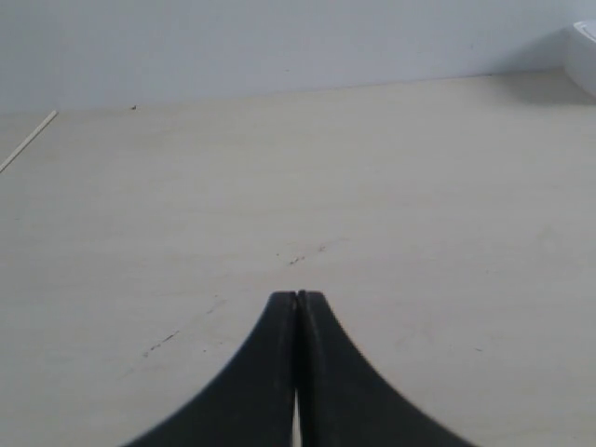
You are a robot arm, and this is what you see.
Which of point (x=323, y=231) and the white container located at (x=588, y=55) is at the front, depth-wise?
Point (x=323, y=231)

